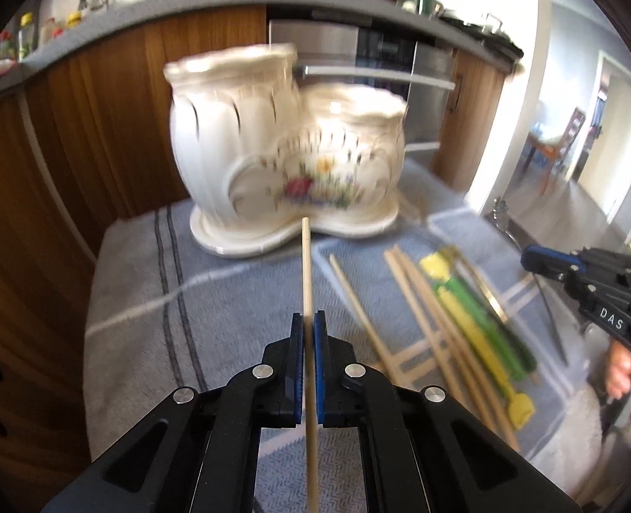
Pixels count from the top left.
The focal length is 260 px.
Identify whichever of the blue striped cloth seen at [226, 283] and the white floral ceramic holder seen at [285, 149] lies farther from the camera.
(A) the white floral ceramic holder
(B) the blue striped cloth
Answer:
(B) the blue striped cloth
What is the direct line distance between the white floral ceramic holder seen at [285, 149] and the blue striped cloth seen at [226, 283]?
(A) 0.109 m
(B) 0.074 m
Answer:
(A) 0.109 m
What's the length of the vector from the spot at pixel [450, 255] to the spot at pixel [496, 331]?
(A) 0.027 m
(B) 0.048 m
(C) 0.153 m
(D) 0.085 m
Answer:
(D) 0.085 m
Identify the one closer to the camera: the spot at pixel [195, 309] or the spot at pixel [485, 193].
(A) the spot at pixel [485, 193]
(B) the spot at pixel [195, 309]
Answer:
(B) the spot at pixel [195, 309]
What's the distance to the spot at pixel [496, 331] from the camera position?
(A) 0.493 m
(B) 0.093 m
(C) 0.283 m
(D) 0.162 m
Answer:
(D) 0.162 m
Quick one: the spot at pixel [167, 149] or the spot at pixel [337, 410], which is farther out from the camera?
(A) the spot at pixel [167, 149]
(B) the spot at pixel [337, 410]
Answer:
(A) the spot at pixel [167, 149]
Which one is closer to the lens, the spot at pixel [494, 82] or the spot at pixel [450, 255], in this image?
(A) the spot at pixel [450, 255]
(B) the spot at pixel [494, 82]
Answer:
(A) the spot at pixel [450, 255]
